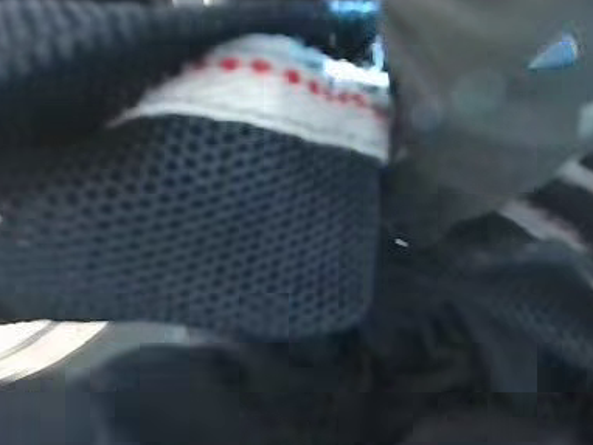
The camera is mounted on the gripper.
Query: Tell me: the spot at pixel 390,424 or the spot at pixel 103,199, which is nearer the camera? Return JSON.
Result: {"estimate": "spot at pixel 103,199"}
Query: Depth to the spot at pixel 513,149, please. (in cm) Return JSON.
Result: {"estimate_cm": 6.3}
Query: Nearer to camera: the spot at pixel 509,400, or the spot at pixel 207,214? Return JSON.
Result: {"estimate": "spot at pixel 207,214"}
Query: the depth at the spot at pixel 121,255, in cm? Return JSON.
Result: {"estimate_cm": 6.3}
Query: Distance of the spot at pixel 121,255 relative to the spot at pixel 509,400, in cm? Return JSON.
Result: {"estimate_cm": 6.7}
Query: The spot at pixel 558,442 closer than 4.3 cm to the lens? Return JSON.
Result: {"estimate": false}
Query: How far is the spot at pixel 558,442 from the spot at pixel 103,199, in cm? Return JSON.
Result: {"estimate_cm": 7.6}
